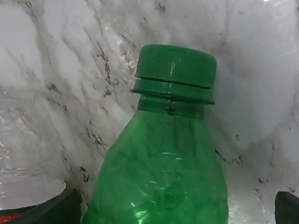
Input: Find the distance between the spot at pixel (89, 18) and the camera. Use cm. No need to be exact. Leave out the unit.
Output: 16
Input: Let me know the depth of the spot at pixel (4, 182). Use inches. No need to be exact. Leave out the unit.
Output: 5
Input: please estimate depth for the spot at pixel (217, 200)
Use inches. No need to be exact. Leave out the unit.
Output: 5
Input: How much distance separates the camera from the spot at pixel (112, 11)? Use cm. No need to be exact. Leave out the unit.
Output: 15
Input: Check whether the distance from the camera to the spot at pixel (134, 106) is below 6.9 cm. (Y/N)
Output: N
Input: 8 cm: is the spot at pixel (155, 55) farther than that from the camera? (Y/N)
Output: Y
